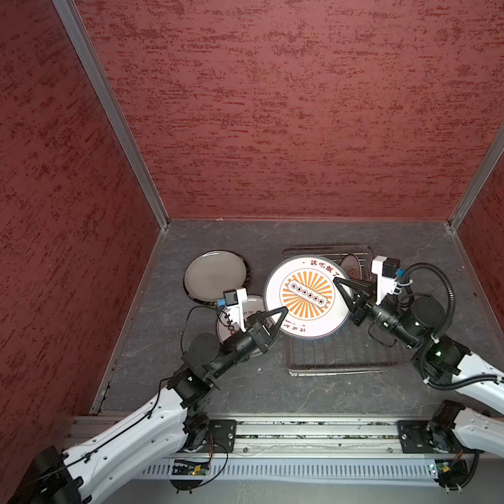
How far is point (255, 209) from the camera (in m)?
1.25
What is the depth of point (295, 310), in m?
0.69
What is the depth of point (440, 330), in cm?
51.2
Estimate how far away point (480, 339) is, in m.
0.93
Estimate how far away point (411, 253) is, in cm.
115.5
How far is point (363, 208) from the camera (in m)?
1.23
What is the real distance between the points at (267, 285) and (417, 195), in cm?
80.3
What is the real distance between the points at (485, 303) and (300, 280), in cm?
77.9
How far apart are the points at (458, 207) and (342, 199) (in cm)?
46.9
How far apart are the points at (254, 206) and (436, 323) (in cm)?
87.5
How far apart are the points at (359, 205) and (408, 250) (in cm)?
25.9
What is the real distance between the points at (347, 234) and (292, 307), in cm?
59.5
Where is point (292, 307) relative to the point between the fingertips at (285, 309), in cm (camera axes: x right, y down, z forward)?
1.7, -0.5, -0.7
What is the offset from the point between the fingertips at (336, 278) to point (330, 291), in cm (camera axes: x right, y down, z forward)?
-1.2, 3.1, 0.9
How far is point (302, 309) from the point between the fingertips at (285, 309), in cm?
3.9
